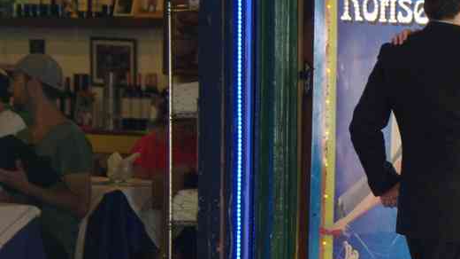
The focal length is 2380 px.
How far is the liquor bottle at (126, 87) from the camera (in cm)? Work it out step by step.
Edge pixels: (129, 68), (121, 127)
True size ≈ 32.0 cm
Apparent size = √((129 - 121)² + (127 - 68)²) = 60 px
Depth = focal length · true size / apparent size = 2380 · 32.0 / 60 = 1269.3 cm
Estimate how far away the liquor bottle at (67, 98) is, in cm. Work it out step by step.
Edge pixels: (69, 78), (67, 117)
True size ≈ 22.1 cm
Apparent size = √((69 - 67)² + (117 - 78)²) = 39 px
Depth = focal length · true size / apparent size = 2380 · 22.1 / 39 = 1348.7 cm
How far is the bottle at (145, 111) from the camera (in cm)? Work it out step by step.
Edge pixels: (146, 75), (146, 129)
True size ≈ 29.0 cm
Apparent size = 129 - 75 = 54 px
Depth = focal length · true size / apparent size = 2380 · 29.0 / 54 = 1278.1 cm
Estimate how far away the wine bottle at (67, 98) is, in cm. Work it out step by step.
Edge pixels: (69, 78), (67, 117)
True size ≈ 22.1 cm
Apparent size = √((69 - 67)² + (117 - 78)²) = 39 px
Depth = focal length · true size / apparent size = 2380 · 22.1 / 39 = 1348.7 cm
